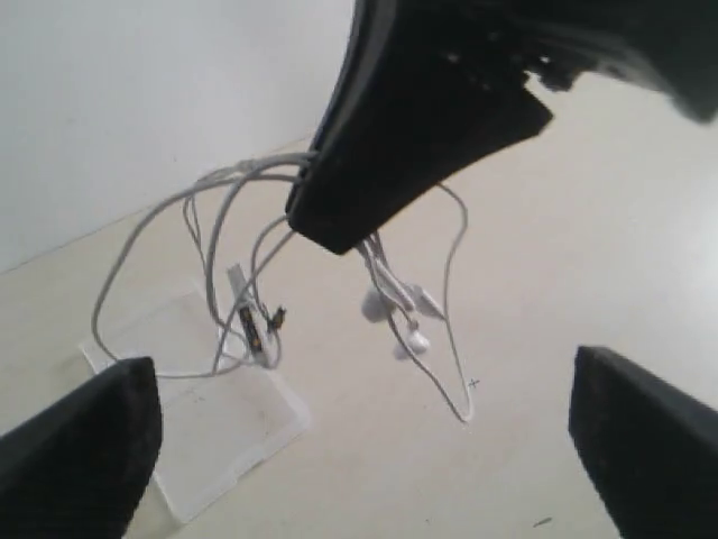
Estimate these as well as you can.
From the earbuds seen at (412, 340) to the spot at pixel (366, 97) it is 38cm.
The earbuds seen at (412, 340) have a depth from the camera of 47cm.
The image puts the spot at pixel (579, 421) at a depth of 12cm.
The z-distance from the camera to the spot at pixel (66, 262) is 58cm.
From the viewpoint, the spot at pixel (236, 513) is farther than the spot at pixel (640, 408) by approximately 29cm.
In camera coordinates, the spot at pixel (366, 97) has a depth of 11cm.
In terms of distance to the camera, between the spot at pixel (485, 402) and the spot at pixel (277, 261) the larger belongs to the spot at pixel (277, 261).
